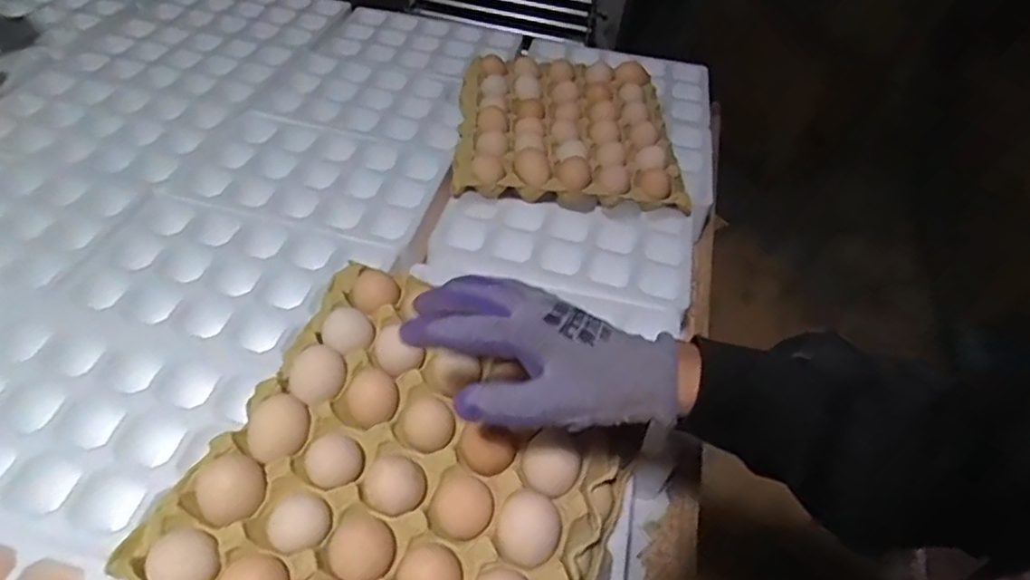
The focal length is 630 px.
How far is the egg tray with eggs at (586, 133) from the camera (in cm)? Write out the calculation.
Edges: (450, 185), (690, 198)
Physical size ≈ 32.1 cm
Size in the image = √((690 - 450)² + (198 - 185)²) = 240 px
Distance = focal length · physical size / size in the image = 630 · 32.1 / 240 = 84.3 cm
